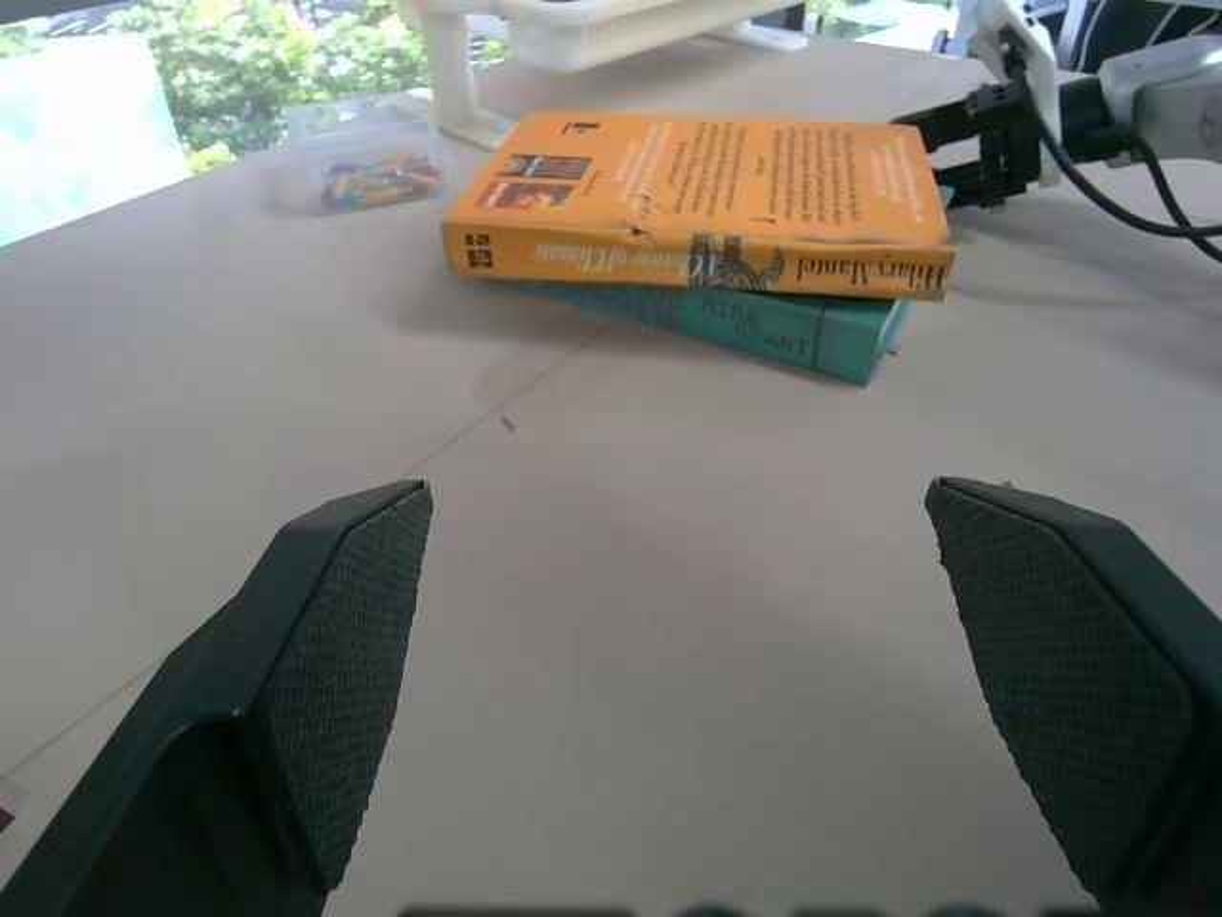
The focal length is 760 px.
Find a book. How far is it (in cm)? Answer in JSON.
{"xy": [596, 199], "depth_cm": 37.1}
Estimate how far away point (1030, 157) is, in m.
0.407
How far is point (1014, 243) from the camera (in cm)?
42.5
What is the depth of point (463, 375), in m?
0.350
